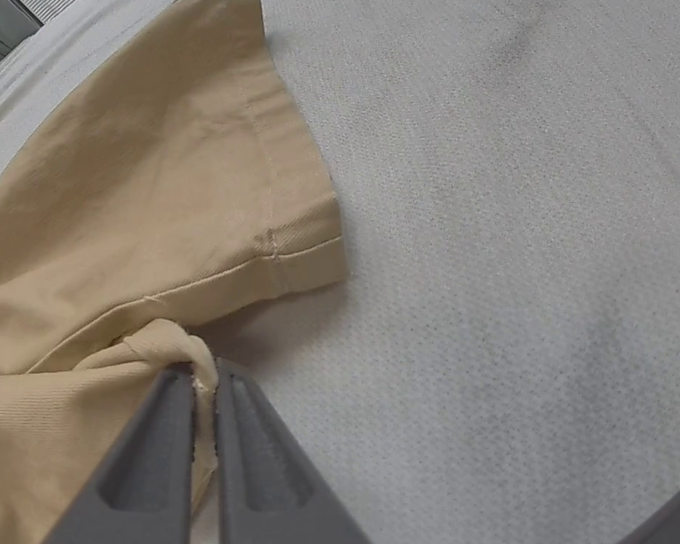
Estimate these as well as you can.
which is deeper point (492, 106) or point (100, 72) Point (100, 72).
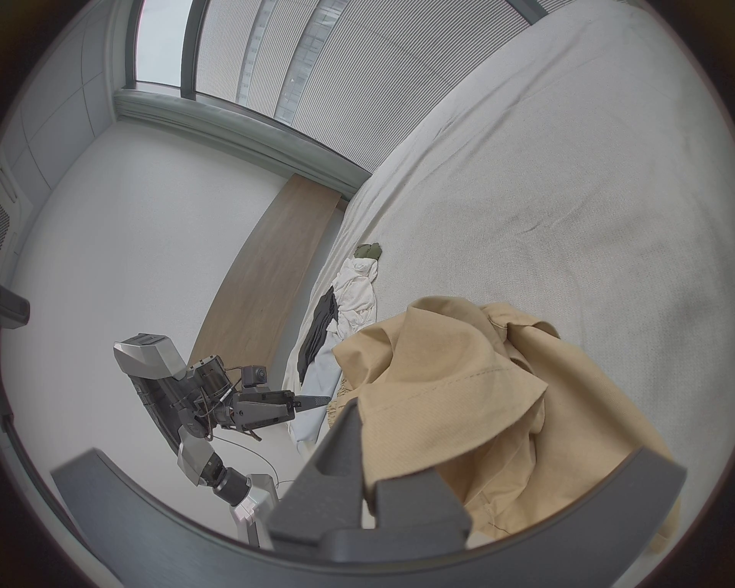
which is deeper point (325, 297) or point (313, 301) Point (313, 301).
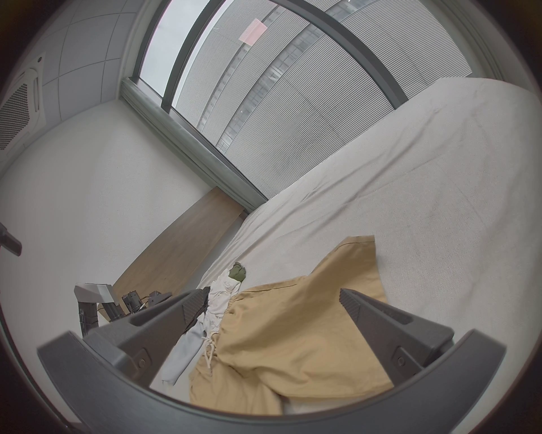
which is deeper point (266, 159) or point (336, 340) Point (266, 159).
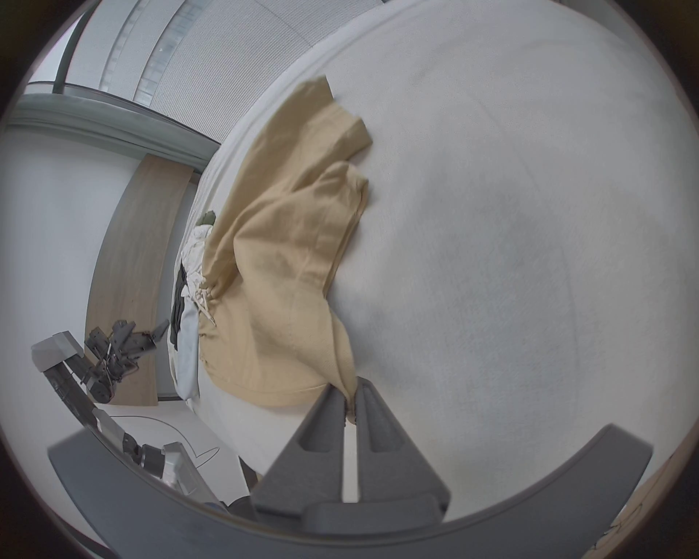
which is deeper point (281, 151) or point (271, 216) Point (281, 151).
